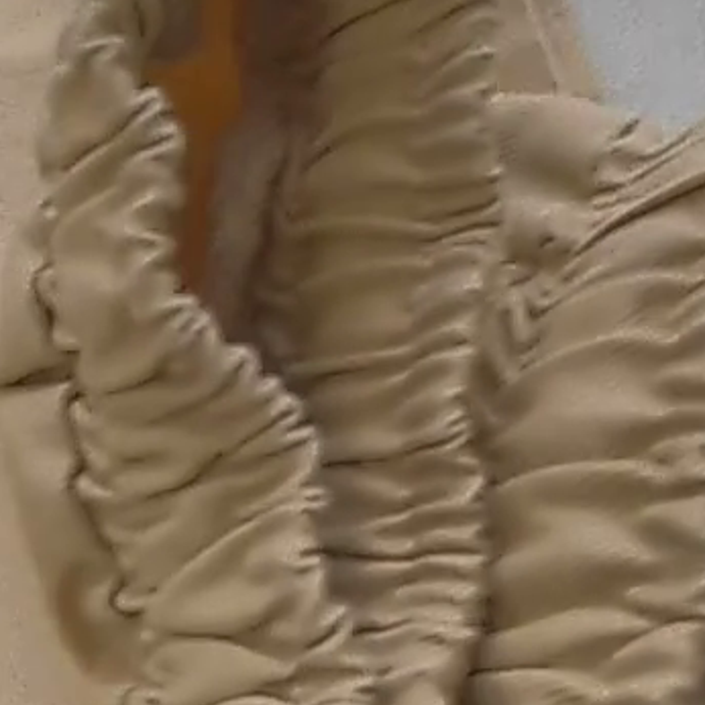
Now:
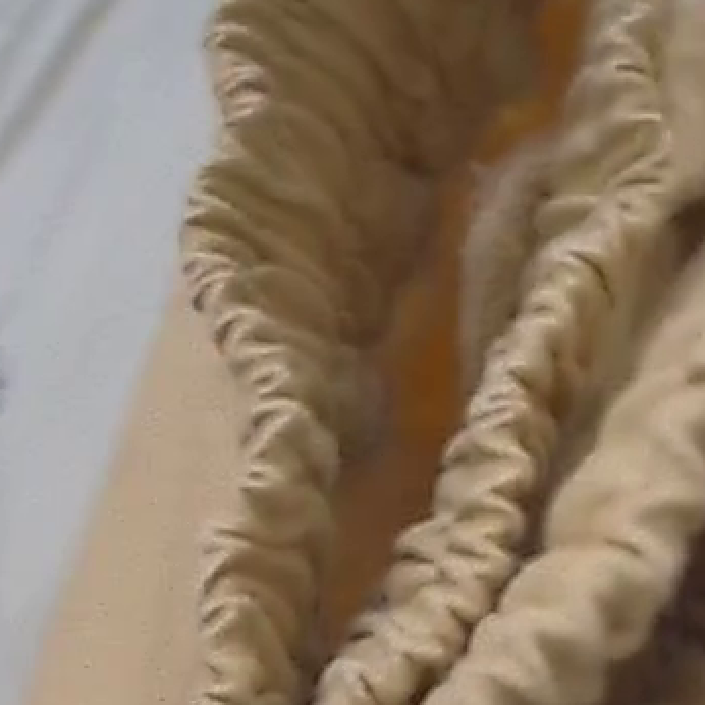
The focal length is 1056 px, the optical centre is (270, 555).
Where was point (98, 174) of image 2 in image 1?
out of view
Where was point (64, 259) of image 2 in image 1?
out of view
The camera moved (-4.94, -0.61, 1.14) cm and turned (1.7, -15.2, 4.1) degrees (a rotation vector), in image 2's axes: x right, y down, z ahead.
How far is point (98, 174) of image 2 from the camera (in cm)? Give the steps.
Same point in image 1: out of view, so can't triangulate
Depth ~ 45.2 cm
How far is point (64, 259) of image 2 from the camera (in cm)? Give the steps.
Same point in image 1: out of view, so can't triangulate
Depth ~ 44.1 cm
